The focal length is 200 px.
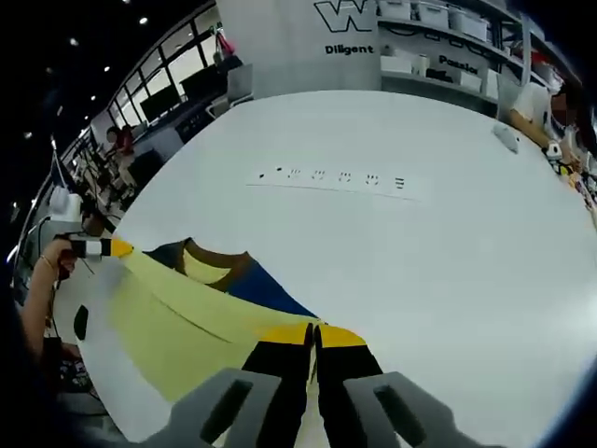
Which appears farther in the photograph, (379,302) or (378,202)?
(378,202)

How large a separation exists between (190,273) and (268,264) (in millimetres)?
114

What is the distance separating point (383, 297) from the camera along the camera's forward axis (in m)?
0.177

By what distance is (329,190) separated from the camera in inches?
10.88

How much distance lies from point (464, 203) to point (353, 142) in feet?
0.767

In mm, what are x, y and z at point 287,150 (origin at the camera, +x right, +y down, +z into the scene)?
(-45, -166, 366)

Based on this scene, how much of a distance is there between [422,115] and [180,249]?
64.5 cm

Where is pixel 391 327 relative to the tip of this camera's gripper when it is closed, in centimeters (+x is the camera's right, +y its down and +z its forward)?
(6.5, 3.2, 3.1)

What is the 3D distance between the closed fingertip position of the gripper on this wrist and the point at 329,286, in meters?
0.068

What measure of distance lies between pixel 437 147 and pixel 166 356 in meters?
0.566

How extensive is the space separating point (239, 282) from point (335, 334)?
5.83 inches

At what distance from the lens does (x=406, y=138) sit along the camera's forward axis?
0.340 metres

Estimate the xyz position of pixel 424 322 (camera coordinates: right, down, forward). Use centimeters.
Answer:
(11.1, 8.6, 15.3)

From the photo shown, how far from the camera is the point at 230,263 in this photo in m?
0.226

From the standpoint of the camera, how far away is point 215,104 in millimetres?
1596

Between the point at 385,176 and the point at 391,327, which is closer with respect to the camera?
the point at 391,327

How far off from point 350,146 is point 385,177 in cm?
11.2

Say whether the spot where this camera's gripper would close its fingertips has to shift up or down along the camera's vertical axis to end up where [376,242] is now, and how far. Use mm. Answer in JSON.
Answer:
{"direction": "up", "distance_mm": 46}

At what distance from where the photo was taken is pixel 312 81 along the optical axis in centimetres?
77.4

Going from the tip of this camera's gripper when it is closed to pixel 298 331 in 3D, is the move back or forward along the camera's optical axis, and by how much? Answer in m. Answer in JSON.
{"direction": "back", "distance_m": 0.032}

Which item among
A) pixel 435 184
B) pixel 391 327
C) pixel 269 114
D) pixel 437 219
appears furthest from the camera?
pixel 269 114

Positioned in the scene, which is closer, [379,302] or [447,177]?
[379,302]

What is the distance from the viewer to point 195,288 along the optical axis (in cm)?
19.2

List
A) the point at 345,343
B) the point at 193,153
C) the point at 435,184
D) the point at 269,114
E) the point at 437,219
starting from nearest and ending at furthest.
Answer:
1. the point at 345,343
2. the point at 437,219
3. the point at 435,184
4. the point at 193,153
5. the point at 269,114

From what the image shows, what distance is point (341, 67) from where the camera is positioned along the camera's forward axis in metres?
0.716

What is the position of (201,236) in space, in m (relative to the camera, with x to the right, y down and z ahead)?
(-0.168, 0.004, 0.270)

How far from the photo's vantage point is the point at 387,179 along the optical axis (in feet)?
0.893
